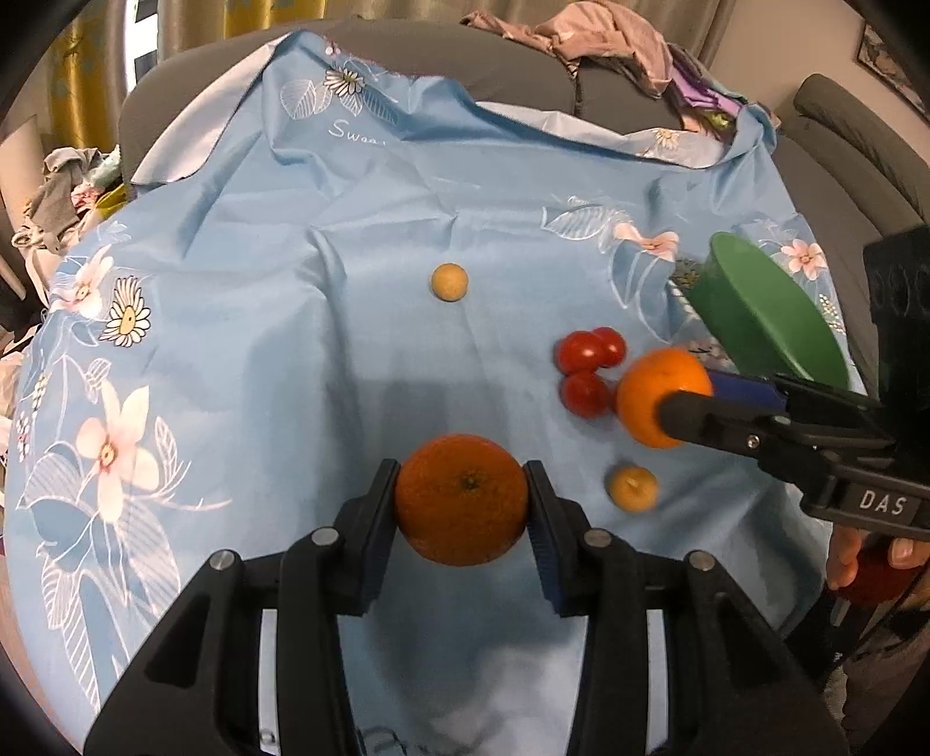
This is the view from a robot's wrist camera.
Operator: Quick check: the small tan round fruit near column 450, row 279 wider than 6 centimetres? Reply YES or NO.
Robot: NO
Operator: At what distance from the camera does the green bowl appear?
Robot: 18.8 centimetres
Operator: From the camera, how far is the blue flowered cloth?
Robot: 18.7 centimetres
